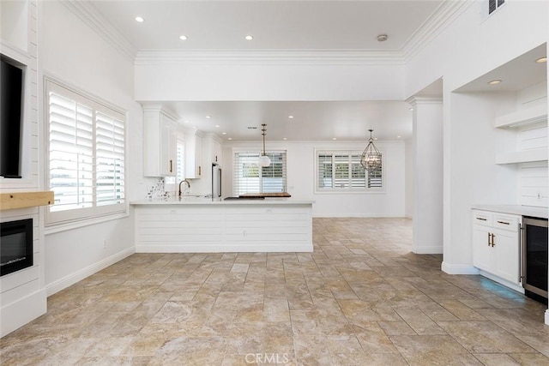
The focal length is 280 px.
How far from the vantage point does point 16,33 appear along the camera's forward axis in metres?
2.38

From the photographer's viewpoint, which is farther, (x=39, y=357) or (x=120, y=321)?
(x=120, y=321)

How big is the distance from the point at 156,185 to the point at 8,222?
317 centimetres

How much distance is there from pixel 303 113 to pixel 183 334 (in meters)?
4.51

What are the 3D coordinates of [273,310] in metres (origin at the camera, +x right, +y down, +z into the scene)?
(-0.01, 1.19, 2.60)

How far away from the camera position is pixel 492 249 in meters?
3.26

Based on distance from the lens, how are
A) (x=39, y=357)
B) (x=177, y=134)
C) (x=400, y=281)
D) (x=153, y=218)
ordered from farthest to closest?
(x=177, y=134), (x=153, y=218), (x=400, y=281), (x=39, y=357)

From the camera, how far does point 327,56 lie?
15.2 feet

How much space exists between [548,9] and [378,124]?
456cm

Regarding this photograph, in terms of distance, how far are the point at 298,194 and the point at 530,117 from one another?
708 centimetres

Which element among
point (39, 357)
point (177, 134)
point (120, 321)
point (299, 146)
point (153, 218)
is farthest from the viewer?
point (299, 146)

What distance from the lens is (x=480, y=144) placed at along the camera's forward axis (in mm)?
3570

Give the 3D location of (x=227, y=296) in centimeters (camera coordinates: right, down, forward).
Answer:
(-49, 120, 294)

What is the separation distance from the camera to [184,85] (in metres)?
4.70

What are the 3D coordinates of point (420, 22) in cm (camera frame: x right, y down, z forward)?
(198, -217, 377)

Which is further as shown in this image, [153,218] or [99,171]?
[153,218]

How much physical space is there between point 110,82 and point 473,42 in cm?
474

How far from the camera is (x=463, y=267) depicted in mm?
3613

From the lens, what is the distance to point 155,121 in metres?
5.02

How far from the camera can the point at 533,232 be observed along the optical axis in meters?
2.80

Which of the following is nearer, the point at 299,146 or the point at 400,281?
the point at 400,281

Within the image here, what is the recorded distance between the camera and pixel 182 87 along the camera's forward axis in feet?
15.4

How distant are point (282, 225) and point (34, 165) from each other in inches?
136
